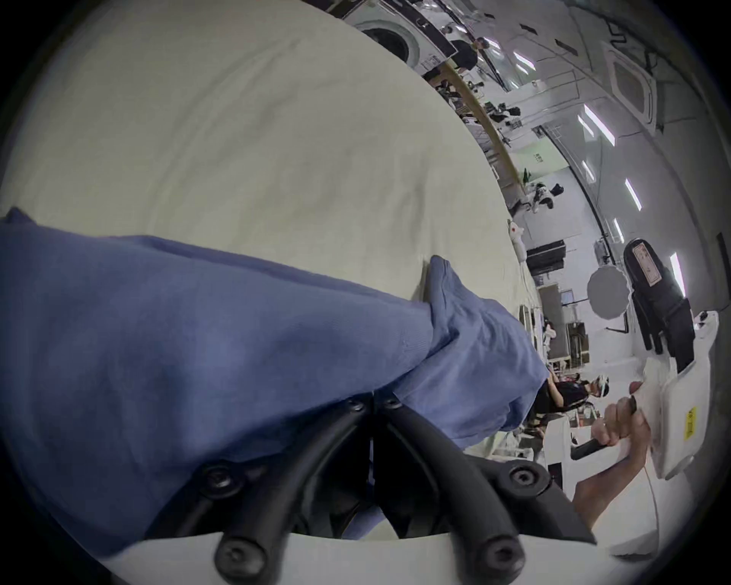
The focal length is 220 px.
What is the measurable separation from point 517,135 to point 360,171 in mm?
7540

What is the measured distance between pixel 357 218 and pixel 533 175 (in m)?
5.436

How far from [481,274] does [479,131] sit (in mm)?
4783

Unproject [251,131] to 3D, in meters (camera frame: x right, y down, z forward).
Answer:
(-0.062, -0.087, 0.085)

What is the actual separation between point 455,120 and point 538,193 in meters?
3.510

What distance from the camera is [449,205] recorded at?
23.8 cm

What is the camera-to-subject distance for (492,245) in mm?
351

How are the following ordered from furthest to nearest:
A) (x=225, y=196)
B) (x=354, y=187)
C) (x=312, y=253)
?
(x=354, y=187), (x=312, y=253), (x=225, y=196)

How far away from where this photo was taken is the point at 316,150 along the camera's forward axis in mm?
115

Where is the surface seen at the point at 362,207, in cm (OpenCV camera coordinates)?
(-0.2, -5.5, 13.3)

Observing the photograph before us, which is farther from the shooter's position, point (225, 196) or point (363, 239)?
point (363, 239)

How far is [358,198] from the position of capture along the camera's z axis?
13.2cm

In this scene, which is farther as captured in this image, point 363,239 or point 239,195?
point 363,239

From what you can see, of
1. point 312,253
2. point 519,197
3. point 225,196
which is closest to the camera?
point 225,196

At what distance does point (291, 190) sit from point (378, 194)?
70 millimetres

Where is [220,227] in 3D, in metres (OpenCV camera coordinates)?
(-0.059, -0.026, 0.073)

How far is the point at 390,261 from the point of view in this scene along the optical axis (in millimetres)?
141

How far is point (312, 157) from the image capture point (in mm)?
112

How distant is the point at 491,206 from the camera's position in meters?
0.469

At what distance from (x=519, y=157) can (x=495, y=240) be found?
5477 millimetres

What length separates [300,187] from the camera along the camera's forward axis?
0.103 metres

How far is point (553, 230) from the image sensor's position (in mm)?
3258

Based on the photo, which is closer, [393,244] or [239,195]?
[239,195]
